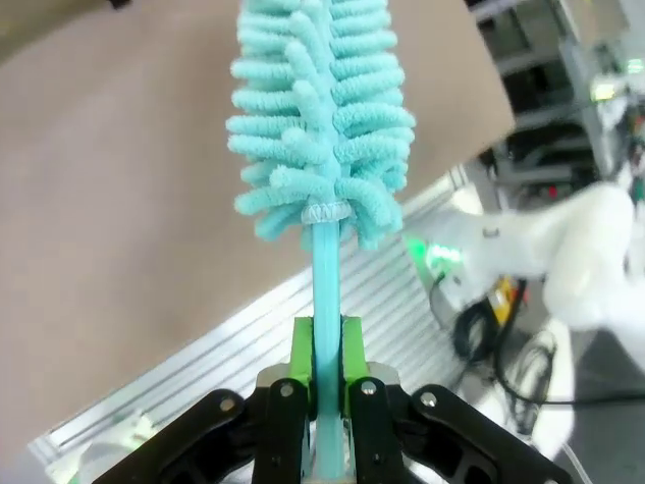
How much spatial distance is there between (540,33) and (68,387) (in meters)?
3.243

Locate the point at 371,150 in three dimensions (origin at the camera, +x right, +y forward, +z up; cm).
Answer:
(1.6, 11.8, 3.0)

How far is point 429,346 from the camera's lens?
771mm

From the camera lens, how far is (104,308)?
37.6 cm

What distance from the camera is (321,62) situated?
0.379ft

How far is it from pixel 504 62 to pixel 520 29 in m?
1.093

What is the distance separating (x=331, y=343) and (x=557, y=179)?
1.798 metres

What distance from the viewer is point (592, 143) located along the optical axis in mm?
1230

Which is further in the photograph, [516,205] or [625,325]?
[516,205]

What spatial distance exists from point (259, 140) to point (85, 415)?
61.1 centimetres

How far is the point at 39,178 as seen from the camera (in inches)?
13.14

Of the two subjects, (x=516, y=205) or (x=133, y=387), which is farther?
(x=516, y=205)

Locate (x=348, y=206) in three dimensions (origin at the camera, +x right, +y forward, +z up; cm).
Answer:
(0.9, 12.4, 1.2)

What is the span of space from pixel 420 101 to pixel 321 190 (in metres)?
0.510

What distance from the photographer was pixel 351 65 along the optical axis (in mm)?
118

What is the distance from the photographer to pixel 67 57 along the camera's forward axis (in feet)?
1.091

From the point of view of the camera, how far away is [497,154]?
1859 millimetres

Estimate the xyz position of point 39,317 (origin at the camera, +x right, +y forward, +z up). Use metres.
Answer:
(-0.333, 0.339, -0.087)

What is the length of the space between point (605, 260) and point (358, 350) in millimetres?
495

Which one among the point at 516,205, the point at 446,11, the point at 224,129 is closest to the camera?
the point at 224,129

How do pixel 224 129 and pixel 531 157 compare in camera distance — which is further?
pixel 531 157

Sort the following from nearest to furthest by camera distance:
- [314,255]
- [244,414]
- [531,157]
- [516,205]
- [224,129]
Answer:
[244,414] < [314,255] < [224,129] < [531,157] < [516,205]

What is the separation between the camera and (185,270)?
1.373ft
